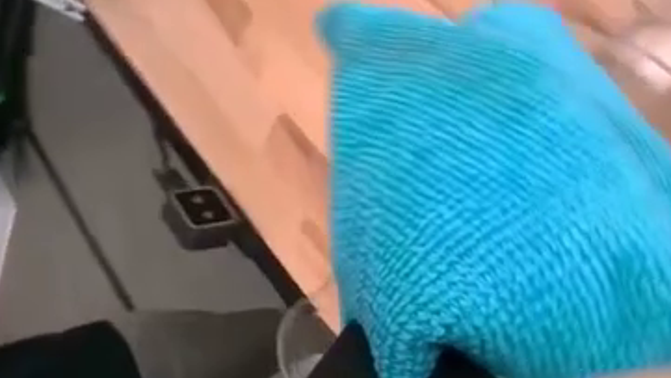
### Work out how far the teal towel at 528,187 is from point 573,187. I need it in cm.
I get 0.7 centimeters.

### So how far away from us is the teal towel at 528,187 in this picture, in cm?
I'd estimate 9.7 centimeters.

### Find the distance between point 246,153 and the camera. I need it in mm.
Approximately 493 millimeters.

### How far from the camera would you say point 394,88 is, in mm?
Roughly 114 millimeters from the viewpoint.

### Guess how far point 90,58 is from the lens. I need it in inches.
I'd say 25.6 inches.

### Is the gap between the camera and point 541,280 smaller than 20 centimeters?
Yes

